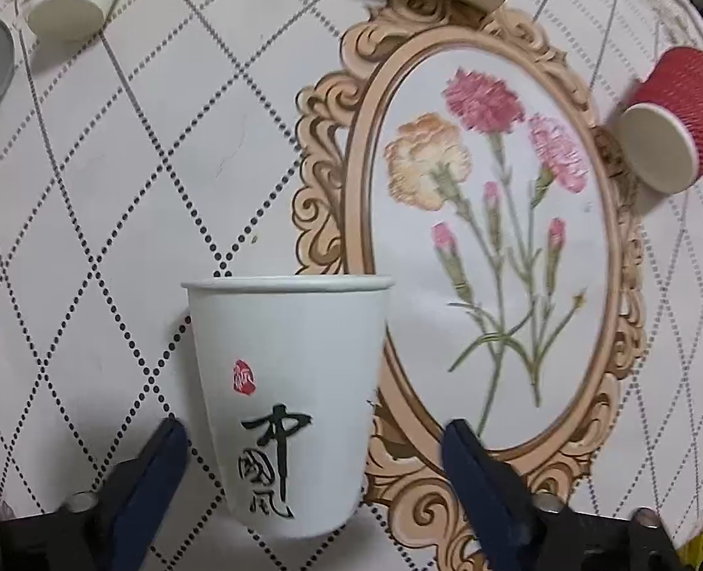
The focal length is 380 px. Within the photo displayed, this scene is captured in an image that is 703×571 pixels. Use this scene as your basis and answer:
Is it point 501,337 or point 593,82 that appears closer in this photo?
point 501,337

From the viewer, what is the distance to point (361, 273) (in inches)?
6.96

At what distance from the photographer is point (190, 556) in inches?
5.96

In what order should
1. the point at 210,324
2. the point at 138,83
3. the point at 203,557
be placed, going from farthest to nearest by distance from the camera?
the point at 138,83 > the point at 203,557 > the point at 210,324

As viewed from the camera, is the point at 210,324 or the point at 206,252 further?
the point at 206,252

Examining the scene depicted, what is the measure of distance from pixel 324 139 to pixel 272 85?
0.143 feet

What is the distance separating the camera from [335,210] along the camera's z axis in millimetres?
178

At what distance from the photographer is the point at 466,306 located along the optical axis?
181mm

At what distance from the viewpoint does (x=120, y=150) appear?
16.9 cm

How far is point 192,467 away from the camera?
0.16 m

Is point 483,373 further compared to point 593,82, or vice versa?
point 593,82

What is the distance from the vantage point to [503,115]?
196mm

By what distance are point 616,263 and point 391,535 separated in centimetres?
20.4

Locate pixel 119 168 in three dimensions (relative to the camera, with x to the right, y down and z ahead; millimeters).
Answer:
(-119, -65, 168)

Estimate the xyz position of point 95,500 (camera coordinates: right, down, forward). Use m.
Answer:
(-0.057, 0.048, 0.062)

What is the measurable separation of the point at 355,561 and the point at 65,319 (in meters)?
0.20

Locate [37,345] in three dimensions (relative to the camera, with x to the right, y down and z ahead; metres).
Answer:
(-0.167, 0.029, 0.153)

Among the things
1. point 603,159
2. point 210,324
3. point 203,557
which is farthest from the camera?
point 603,159

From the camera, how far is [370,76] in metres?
0.19

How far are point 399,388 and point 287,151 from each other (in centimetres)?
12.6

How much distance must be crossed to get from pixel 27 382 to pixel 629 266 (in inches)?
14.35

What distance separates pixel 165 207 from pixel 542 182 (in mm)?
200

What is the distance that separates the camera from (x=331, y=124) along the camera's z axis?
0.599ft
